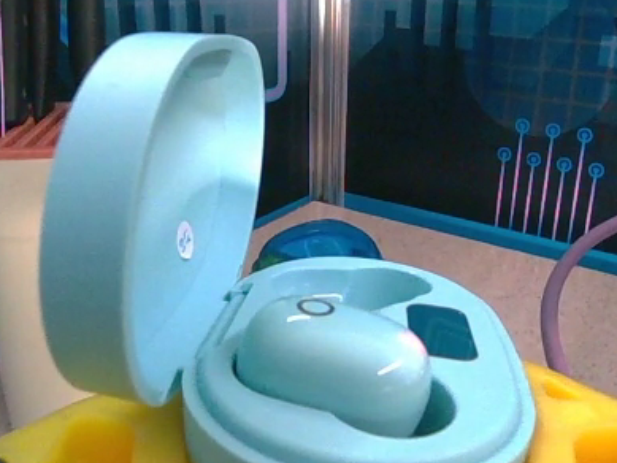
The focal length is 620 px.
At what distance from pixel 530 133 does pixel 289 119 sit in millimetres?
313

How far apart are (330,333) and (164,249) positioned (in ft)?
0.078

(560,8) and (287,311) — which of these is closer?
(287,311)

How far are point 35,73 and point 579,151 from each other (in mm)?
573

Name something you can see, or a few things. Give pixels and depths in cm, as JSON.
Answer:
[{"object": "case", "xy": [351, 430], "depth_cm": 5.8}]

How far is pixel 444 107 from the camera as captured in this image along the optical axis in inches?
30.52

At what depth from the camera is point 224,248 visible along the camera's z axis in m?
0.097

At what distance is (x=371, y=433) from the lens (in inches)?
2.44

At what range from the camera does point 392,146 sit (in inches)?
33.10

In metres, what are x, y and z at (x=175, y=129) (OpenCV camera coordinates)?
(-0.016, -0.013, 0.077)

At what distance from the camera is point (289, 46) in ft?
2.587

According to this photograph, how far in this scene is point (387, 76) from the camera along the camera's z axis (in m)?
0.808

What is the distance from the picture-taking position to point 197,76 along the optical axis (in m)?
0.079

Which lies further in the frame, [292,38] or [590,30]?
[292,38]

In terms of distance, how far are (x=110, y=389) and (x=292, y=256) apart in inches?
15.02

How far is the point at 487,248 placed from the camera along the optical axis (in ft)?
2.326

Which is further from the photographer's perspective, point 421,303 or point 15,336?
point 15,336

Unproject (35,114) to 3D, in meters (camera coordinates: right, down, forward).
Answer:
(-0.178, -0.077, 0.409)
